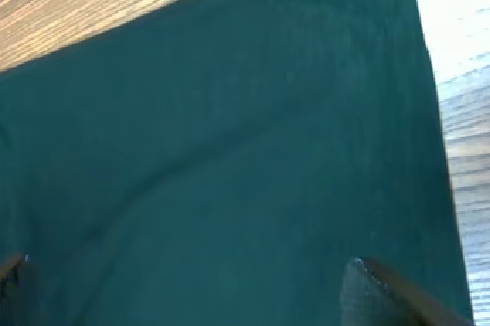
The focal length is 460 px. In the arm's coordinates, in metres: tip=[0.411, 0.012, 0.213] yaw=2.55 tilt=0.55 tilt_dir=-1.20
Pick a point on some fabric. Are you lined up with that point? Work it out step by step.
Fabric: at (201, 156)
Where the gripper would land: (349, 130)
Gap right in the picture ≈ -0.104 m
Gap up in the picture ≈ -0.029 m
Picture right, in the arm's axes = (cos(yaw), sin(yaw)) = (cos(2.55), sin(2.55)) = (-0.830, 0.558)
Picture up, in the arm's axes = (-sin(yaw), cos(yaw)) = (-0.558, -0.830)
Move = gap right × picture right + gap up × picture up = -0.104 × (-0.830, 0.558) + (-0.029) × (-0.558, -0.830) = (0.103, -0.034) m
Goal = tip + move = (0.411, 0.012) + (0.103, -0.034) = (0.514, -0.022) m
Distance to move = √(0.103² + (-0.034)²) = 0.108 m
Lined up (within 0.02 m)? 0.108 ≥ 0.02, so no
